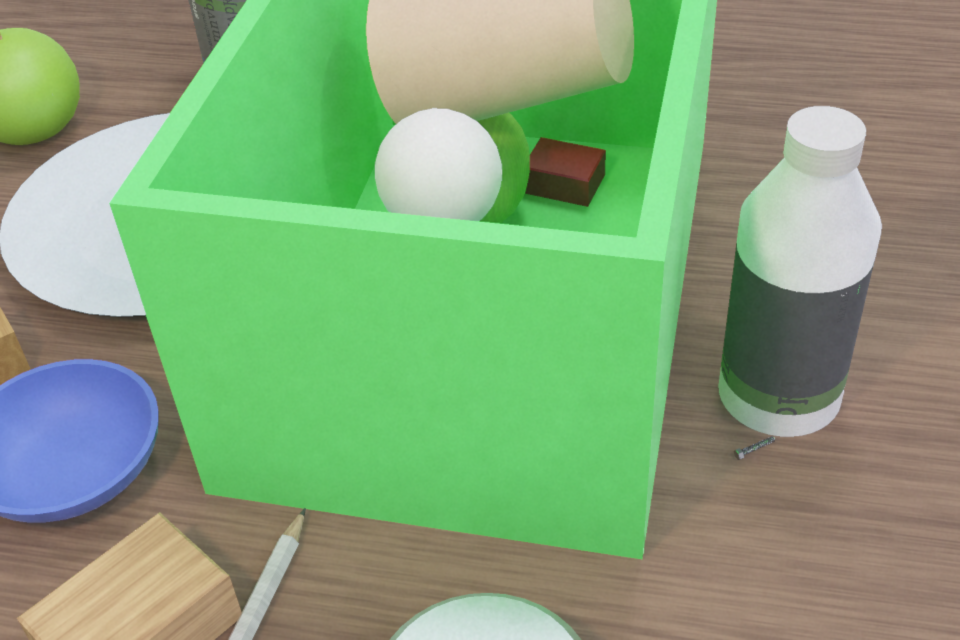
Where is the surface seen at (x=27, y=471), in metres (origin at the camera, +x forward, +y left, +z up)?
(0.570, 0.211, -0.071)

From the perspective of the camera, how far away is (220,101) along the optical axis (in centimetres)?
50.2

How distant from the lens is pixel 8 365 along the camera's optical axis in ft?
2.001

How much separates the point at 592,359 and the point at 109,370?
26.1 centimetres

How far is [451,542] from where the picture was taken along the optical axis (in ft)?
1.754

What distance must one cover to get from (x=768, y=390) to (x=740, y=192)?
0.597 feet

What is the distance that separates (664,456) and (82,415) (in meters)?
0.279

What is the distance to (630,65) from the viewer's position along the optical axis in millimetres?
585

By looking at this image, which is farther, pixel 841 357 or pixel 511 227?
pixel 841 357

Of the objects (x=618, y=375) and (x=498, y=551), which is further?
(x=498, y=551)

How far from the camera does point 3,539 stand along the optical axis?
548 mm

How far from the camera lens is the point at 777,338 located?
527mm

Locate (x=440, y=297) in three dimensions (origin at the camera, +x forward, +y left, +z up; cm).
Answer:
(43.9, 1.4, 0.8)

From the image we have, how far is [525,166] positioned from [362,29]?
121mm

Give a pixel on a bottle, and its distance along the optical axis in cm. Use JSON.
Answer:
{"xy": [800, 279], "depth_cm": 50.1}

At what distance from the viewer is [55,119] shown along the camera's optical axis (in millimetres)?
744

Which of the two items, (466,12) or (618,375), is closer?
(618,375)

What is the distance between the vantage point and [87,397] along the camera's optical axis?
593 millimetres

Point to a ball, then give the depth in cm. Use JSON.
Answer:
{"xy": [438, 167], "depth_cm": 52.1}
